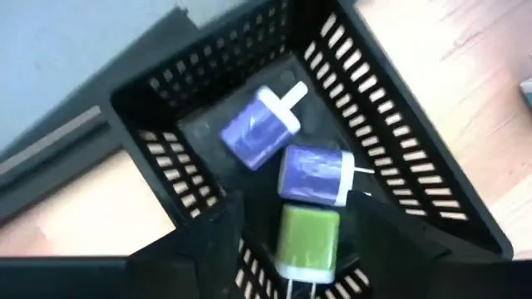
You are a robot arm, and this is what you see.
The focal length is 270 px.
The arm brings its fingertips to the green plug block @ (307, 241) by translating the gripper 0.008 m to the right, 0.025 m down and 0.005 m forward.
